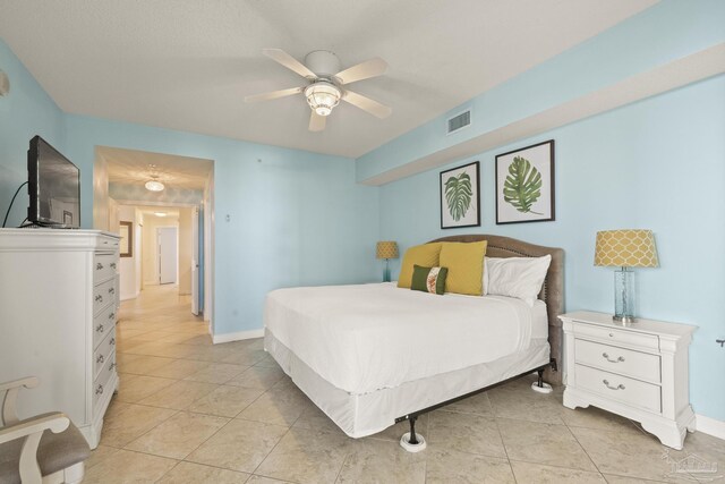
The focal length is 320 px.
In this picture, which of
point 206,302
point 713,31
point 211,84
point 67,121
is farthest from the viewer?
point 206,302

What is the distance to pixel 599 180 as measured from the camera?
263cm

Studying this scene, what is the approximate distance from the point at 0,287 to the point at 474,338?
107 inches

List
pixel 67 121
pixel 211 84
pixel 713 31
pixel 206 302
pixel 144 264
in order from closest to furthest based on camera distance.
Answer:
pixel 713 31 → pixel 211 84 → pixel 67 121 → pixel 206 302 → pixel 144 264

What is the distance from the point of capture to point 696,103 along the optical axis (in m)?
2.12

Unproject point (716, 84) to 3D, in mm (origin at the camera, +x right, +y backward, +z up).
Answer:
(2269, -2043, 1009)

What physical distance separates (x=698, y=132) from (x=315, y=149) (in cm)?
401

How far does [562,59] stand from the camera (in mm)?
2418

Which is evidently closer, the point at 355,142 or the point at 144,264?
the point at 355,142

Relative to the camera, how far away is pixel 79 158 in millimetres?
3539

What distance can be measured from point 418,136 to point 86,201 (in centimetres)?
391

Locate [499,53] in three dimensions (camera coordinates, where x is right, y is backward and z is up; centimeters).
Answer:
(104, -242, 143)

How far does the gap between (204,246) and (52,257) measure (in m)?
3.92

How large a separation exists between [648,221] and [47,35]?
4.45 metres

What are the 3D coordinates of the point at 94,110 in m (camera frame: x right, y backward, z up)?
(-2.86, -3.40, 1.40)

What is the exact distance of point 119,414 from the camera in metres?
2.31

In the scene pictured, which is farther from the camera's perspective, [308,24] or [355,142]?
[355,142]

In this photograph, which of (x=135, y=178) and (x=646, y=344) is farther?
(x=135, y=178)

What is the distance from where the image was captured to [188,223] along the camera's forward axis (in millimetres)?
8492

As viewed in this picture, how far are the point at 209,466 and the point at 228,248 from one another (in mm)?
2965

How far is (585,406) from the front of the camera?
7.52 feet

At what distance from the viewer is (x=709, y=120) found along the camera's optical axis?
2.06 metres

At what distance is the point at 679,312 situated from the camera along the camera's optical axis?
219 cm
